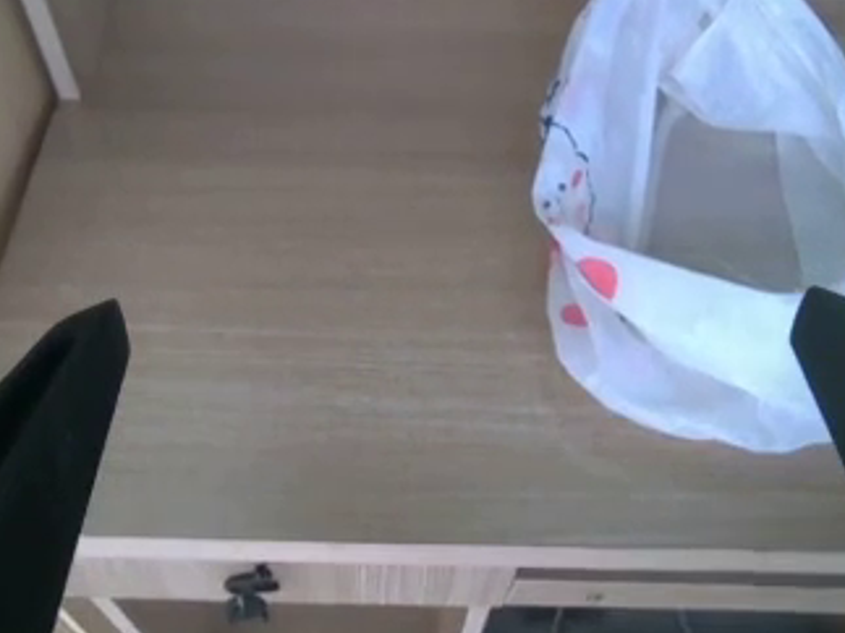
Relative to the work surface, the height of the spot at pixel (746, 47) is 6.2 cm.
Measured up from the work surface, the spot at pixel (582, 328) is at 3.5 cm.
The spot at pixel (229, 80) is 0.0 cm above the work surface.
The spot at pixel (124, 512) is 0.0 cm above the work surface.
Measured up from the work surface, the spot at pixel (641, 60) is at 8.4 cm.
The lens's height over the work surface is 41.0 cm.
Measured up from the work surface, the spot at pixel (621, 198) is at 4.1 cm.
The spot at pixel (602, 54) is 9.5 cm above the work surface.
